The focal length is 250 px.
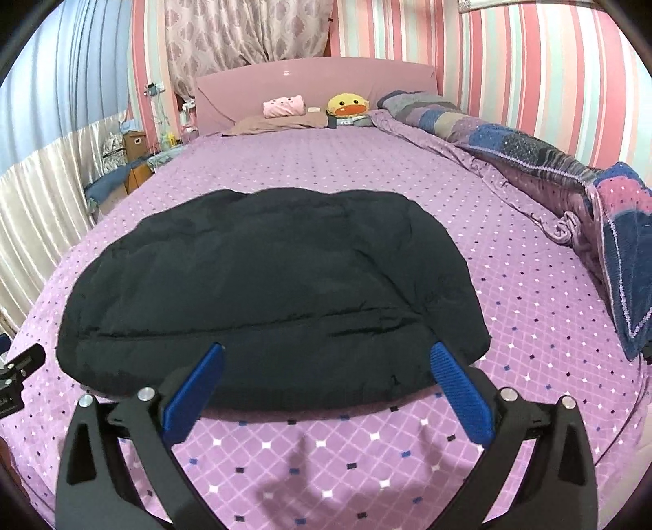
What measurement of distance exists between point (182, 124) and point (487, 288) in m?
2.361

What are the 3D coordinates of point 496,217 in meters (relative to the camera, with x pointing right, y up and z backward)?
(0.410, 0.120, -0.498)

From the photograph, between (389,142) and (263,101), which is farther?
(263,101)

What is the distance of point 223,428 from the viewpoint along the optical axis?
19.0 centimetres

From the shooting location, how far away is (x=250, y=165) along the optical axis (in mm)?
821

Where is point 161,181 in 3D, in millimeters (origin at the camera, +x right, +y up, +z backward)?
(-678, 355, -823)

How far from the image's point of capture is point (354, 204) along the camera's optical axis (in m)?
0.282

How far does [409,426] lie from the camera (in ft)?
0.636

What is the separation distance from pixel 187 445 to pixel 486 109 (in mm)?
1875

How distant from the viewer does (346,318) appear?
215 mm

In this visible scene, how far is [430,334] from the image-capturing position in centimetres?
20.6

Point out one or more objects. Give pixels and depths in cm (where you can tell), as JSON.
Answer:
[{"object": "pink headboard", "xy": [318, 82], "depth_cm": 149.3}, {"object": "pink plush", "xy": [285, 106], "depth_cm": 147.2}, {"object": "yellow duck plush", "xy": [346, 105], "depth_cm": 146.8}, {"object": "patchwork quilt", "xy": [571, 179]}]

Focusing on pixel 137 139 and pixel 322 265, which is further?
pixel 137 139

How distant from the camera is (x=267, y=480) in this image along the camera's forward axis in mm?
153

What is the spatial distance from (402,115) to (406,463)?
1597mm

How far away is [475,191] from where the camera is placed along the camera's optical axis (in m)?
0.615

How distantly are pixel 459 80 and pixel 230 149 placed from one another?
1.645 m
